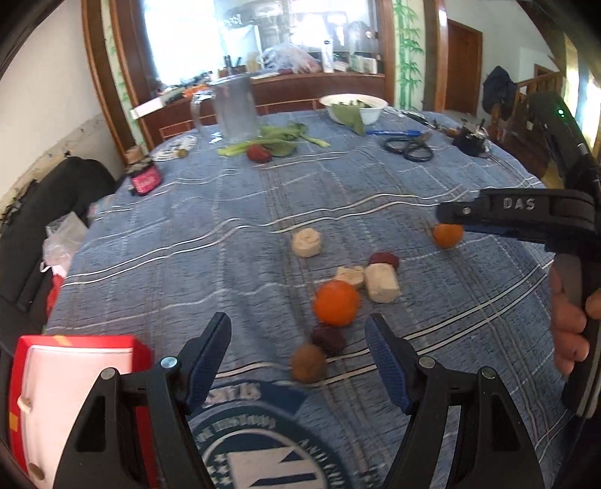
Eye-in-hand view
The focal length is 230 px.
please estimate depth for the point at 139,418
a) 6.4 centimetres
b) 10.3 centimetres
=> b
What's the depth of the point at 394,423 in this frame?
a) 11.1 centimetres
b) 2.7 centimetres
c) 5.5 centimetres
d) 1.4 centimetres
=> a
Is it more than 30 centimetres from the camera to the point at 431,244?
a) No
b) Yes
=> a
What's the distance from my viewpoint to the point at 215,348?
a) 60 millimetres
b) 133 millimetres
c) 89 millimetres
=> c
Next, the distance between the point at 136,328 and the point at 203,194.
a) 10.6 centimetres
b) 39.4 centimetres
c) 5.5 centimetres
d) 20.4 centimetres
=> d
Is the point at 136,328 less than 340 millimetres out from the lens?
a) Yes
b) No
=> a
